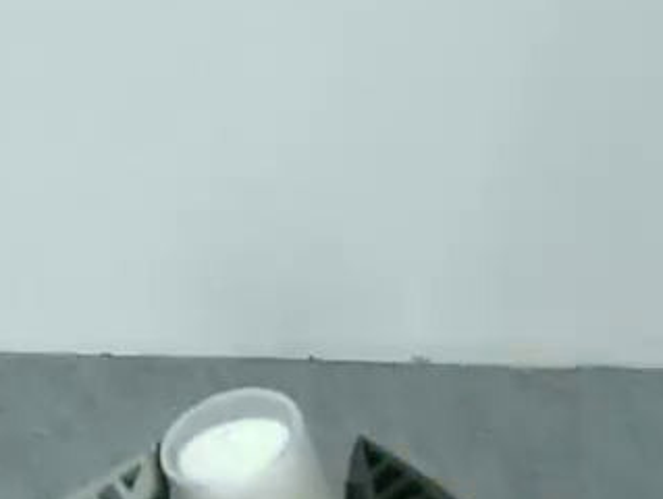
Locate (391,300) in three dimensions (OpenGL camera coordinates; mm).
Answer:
(35, -30, -554)

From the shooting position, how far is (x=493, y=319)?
570 millimetres

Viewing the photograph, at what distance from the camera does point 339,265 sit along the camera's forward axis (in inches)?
21.19

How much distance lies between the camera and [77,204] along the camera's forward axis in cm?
49.8

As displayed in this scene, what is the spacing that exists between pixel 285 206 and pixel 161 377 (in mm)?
115

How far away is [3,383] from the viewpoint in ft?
1.542

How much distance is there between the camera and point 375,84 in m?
0.473

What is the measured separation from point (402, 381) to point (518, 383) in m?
0.070

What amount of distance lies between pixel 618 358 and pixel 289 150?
25.0 centimetres

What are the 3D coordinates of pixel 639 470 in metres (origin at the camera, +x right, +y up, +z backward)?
(0.161, -0.116, -0.496)

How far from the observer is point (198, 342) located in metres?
0.548

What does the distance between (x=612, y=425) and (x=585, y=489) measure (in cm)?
5.7

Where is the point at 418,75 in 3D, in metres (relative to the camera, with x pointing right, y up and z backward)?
(0.043, 0.085, -0.471)

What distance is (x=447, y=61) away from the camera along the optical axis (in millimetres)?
468

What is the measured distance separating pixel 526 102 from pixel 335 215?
0.115 metres

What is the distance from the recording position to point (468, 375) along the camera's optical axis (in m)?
0.541

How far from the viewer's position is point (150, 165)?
0.488m

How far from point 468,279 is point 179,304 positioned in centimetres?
17.0
